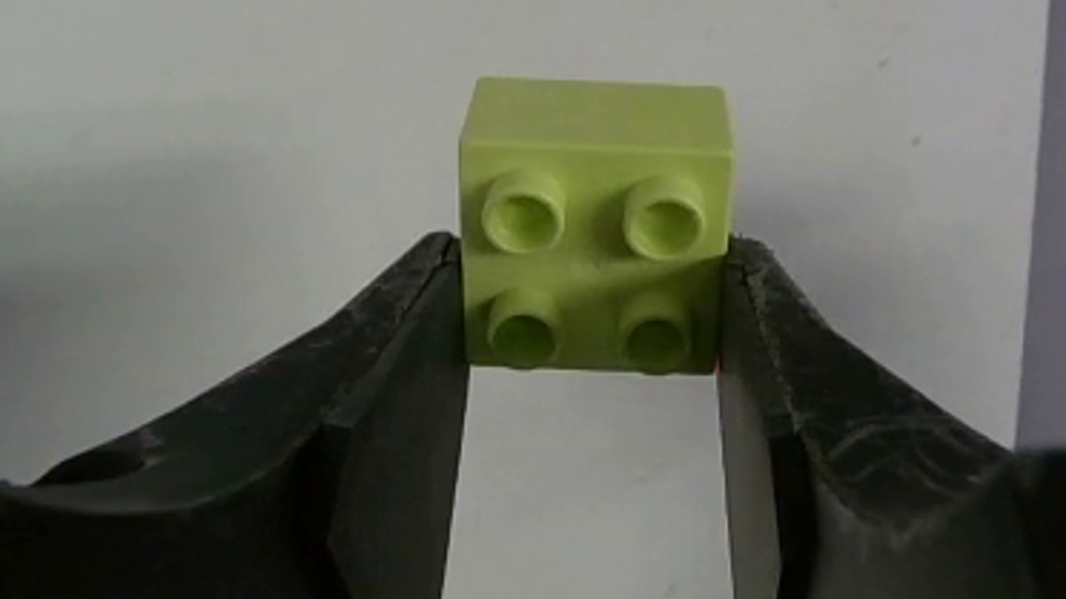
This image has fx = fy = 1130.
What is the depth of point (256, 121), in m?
0.267
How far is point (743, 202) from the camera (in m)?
0.427
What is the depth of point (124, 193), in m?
0.244
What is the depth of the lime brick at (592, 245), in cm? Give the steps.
Real size ≈ 3.6 cm
Opposite edges: (588, 369), (599, 85)
Size in pixels = sqrt((599 - 588)^2 + (369 - 85)^2) = 284 px
Depth = focal length * real size / size in pixels = 1130 * 3.6 / 284 = 14.3 cm
